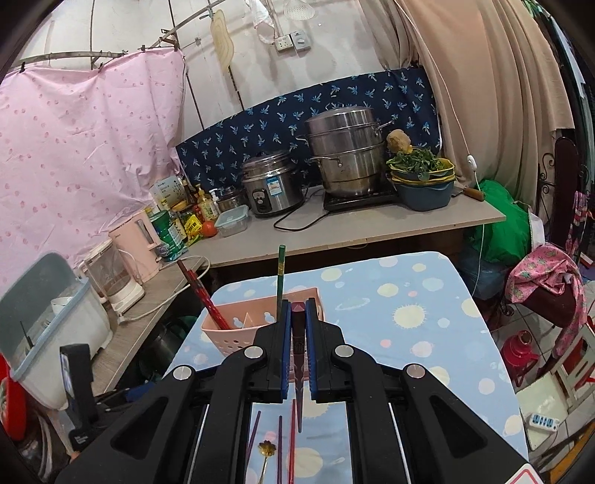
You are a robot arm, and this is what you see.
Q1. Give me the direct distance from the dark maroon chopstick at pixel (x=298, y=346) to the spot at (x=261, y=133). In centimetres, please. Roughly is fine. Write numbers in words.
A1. one hundred seventeen centimetres

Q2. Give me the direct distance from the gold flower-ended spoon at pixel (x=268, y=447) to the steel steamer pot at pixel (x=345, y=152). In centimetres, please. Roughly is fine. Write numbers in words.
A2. eighty centimetres

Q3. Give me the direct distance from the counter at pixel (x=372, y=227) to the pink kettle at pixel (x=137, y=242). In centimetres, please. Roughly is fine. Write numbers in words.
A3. eighty-three centimetres

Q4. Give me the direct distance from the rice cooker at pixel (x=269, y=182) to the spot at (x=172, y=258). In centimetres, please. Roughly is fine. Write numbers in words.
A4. fifty-three centimetres

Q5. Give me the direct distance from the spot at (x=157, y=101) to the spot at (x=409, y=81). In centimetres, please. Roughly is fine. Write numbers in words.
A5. one hundred thirty-two centimetres

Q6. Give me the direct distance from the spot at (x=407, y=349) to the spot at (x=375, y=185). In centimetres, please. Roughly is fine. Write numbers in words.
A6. sixty-three centimetres

